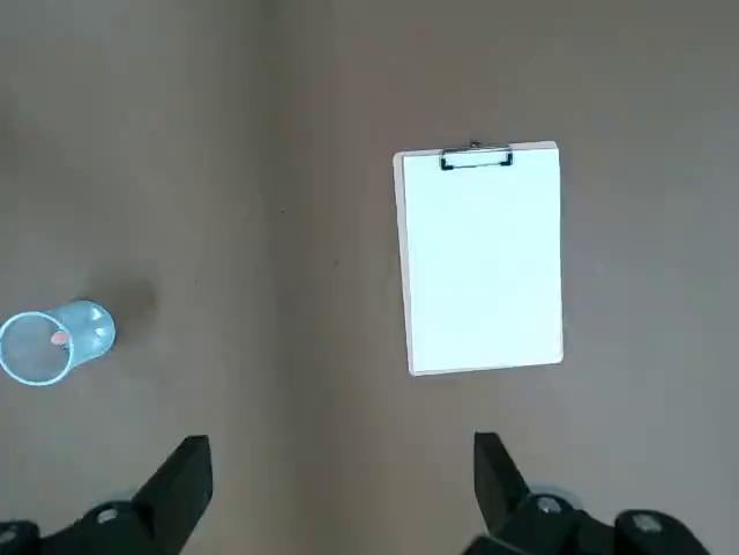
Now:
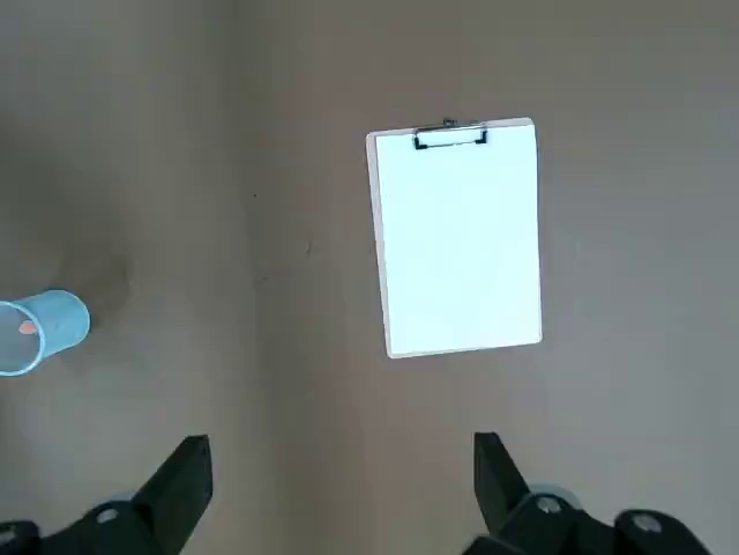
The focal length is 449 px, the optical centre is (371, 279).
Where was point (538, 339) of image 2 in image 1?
[558, 358]
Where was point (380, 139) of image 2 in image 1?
[407, 159]
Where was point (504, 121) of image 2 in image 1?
[528, 144]
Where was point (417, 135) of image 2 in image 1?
[444, 156]
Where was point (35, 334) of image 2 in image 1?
[65, 345]
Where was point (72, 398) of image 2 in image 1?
[94, 408]
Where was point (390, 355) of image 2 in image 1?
[412, 372]
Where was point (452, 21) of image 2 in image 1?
[479, 47]
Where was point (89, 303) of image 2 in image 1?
[115, 316]
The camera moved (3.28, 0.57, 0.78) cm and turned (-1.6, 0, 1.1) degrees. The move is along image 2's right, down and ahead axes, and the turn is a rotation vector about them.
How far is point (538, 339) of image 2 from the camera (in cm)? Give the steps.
In image 1: (558, 358)
Lens distortion: small
Without the rotation = (558, 358) rotated by (1.6, 0, -1.1) degrees = (559, 342)
Parallax in x = 559 − 538 = 21 px
Pixels from centre = 559 − 371 = 188 px
Depth = (focal length × move right − pixels from centre × move ahead) / parallax = (449 × 3.28 − 188 × 0.78) / 21 = (1472.72 − 146.64) / 21 = 1326.08 / 21 = 63.1 cm
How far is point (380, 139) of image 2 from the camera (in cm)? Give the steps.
In image 1: (407, 159)
Lens distortion: small
Without the rotation = (407, 159) rotated by (1.6, 0, -1.1) degrees = (405, 145)
Parallax in x = 405 − 380 = 25 px
Pixels from centre = 405 − 371 = 34 px
Depth = (focal length × move right − pixels from centre × move ahead) / parallax = (449 × 3.28 − 34 × 0.78) / 25 = (1472.72 − 26.52) / 25 = 1446.2 / 25 = 57.8 cm
